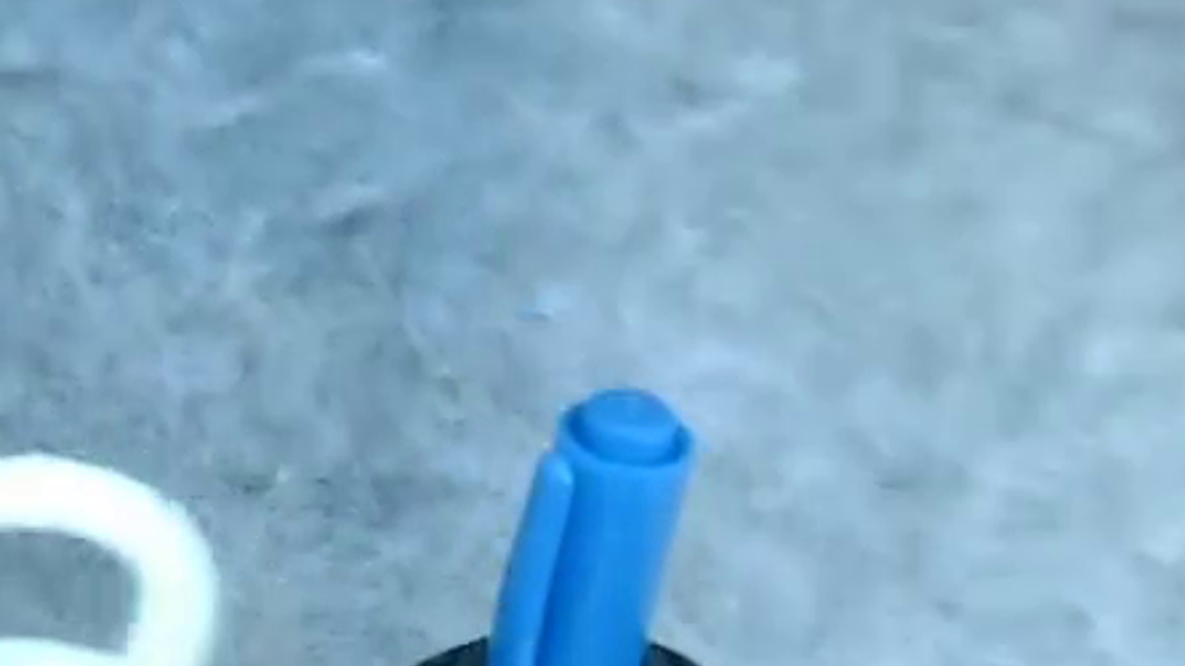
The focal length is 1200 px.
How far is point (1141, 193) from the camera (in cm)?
15.7
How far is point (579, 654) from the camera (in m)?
0.117
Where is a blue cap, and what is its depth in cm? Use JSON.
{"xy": [571, 638], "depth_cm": 11.6}
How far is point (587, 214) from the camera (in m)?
0.160
